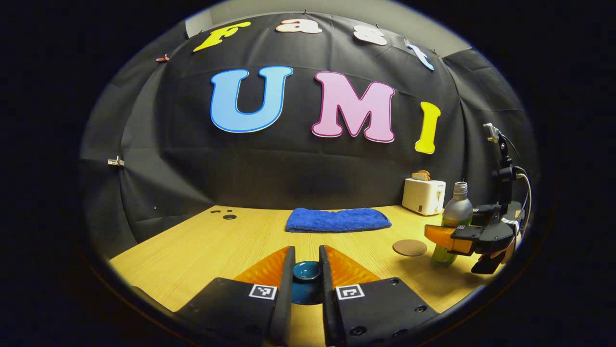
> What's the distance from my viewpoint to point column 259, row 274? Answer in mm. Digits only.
81
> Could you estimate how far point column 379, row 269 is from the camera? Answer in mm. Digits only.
232
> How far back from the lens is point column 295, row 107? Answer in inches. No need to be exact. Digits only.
21
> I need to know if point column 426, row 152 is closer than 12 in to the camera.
No.
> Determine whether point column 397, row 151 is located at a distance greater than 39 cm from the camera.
Yes.
